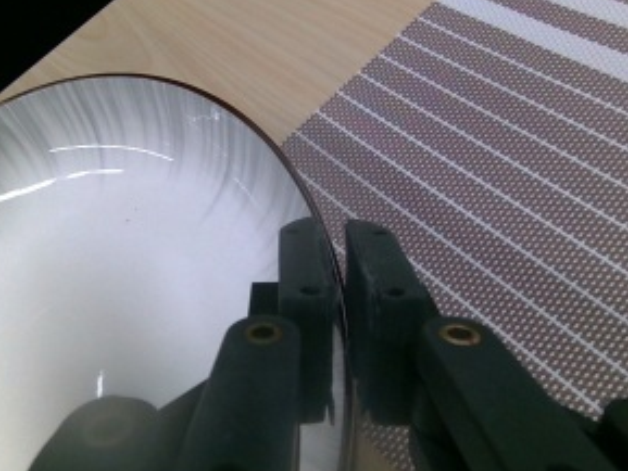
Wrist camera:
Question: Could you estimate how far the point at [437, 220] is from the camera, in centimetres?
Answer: 16.6 cm

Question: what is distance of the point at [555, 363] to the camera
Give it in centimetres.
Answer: 13.9 cm

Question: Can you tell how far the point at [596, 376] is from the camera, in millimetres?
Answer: 136 mm

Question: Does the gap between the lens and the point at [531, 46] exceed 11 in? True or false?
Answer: false

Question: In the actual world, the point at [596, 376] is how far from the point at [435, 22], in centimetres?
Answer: 15.2 cm

